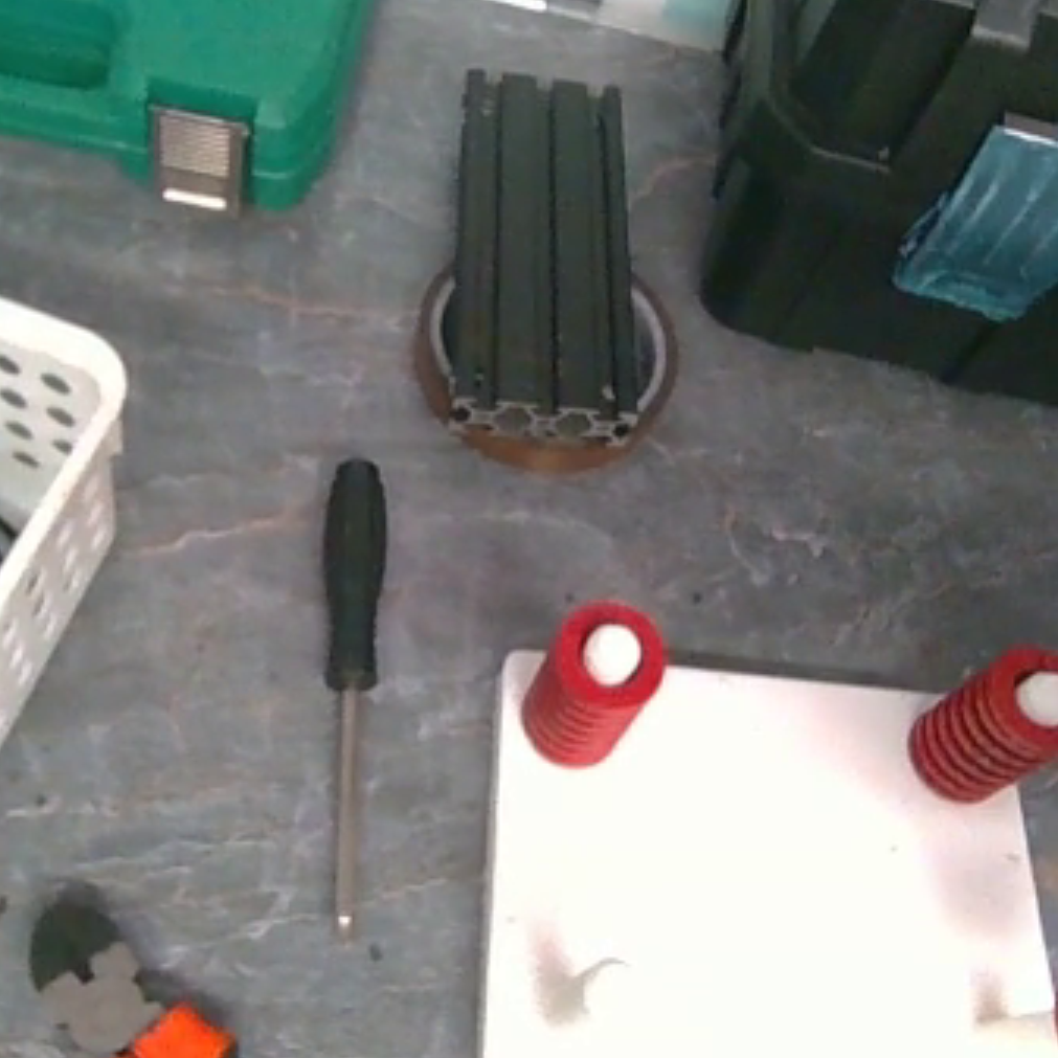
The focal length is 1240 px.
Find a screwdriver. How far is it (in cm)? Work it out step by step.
Position in the image: (356, 519)
Endpoints: (354, 459), (354, 915)
Span in the image = 915 - 459 = 456 px
Physical span ~ 13.3 cm
Depth = focal length * physical span / span in the image = 1240 * 13.3 / 456 = 36.2 cm
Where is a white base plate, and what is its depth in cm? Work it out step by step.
Position in the image: (820, 927)
Endpoints: (492, 880), (1037, 917)
Span in the image = sqrt((1037 - 492)**2 + (917 - 880)**2) = 546 px
Physical span ~ 15.7 cm
Depth = focal length * physical span / span in the image = 1240 * 15.7 / 546 = 35.7 cm
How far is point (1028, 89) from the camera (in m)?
0.344
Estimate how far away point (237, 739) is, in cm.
35.2
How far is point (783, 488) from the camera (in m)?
0.436
